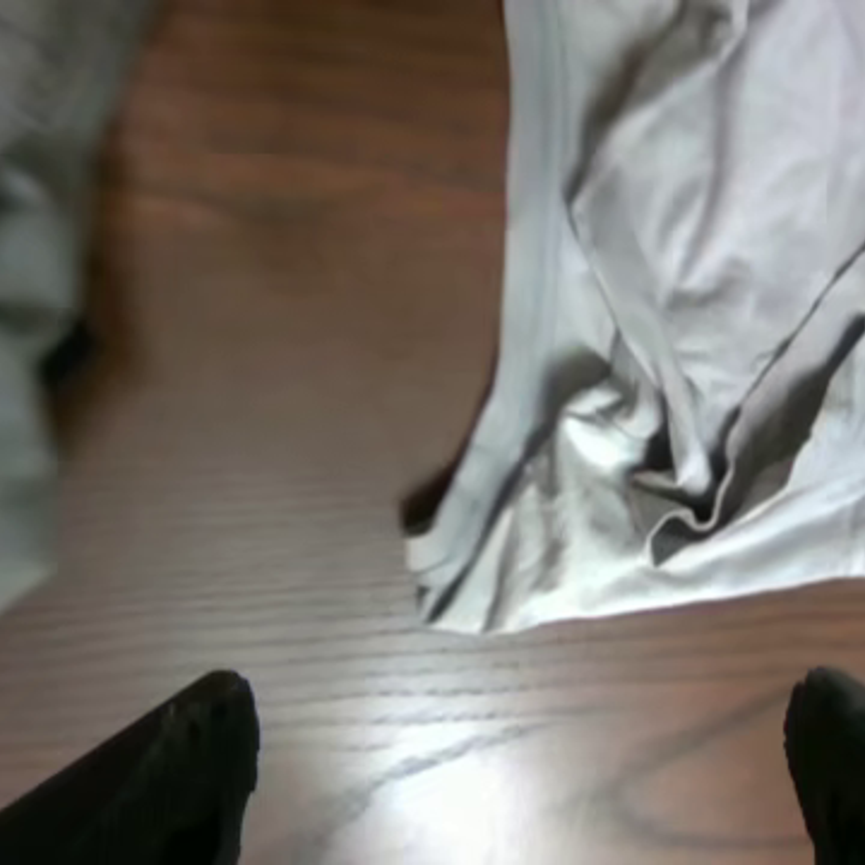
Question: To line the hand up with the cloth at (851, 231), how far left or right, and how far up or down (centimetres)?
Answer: right 11.8 cm, then up 1.4 cm

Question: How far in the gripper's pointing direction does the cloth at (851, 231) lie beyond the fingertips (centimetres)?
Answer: 21.3 cm

